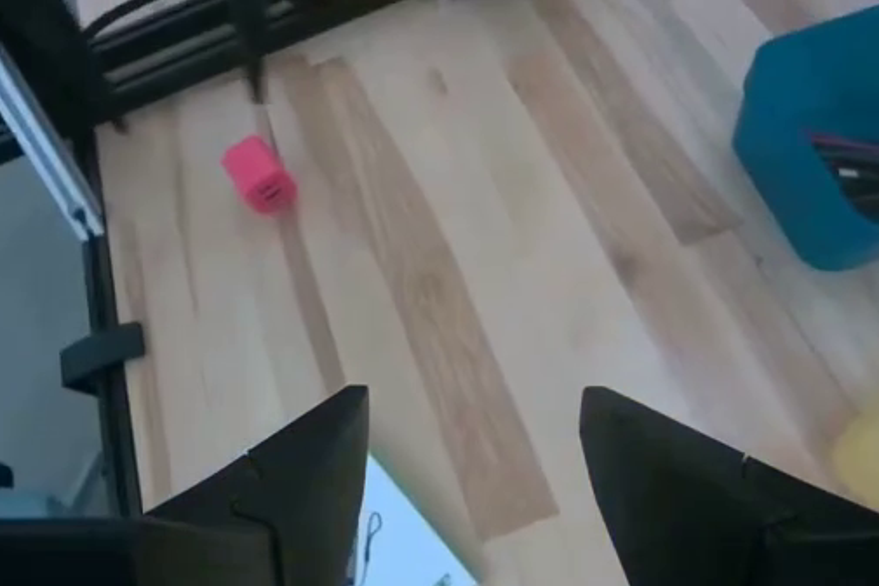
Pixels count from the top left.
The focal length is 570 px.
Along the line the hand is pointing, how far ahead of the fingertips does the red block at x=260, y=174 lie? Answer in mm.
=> about 290mm
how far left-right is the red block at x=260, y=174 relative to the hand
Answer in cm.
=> left: 12.0cm
